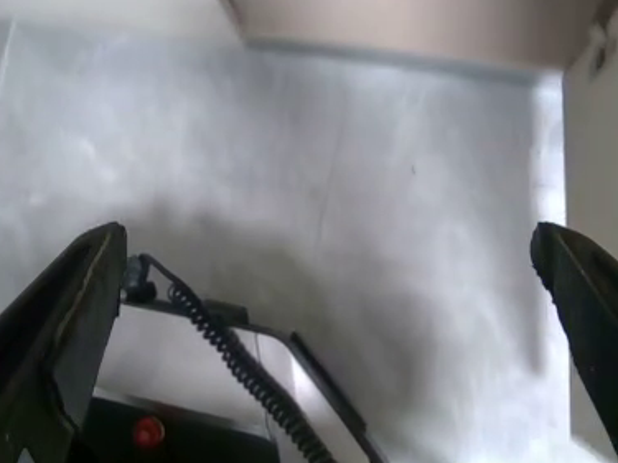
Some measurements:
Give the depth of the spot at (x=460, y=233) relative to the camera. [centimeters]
Roughly 72.4 cm.
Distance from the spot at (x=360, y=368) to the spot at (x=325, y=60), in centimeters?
Just about 42.8 cm.
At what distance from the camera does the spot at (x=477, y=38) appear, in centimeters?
The camera is 69.8 cm from the spot at (x=477, y=38).
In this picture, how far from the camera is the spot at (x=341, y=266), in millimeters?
Around 753 mm.
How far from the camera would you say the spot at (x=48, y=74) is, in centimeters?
Depth: 81.8 cm.
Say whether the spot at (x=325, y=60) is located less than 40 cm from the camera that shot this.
no
